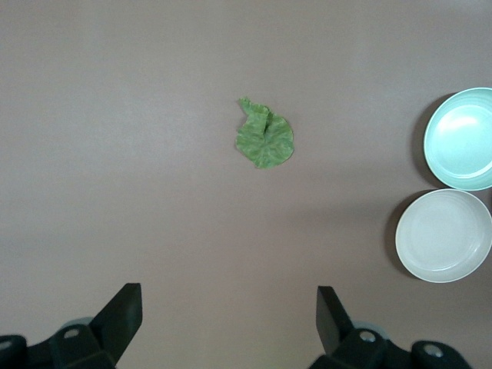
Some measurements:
Please check if the leaf at (x=265, y=137)'s width goes beyond 9 in. Write 1 for yes and 0 for no.
0
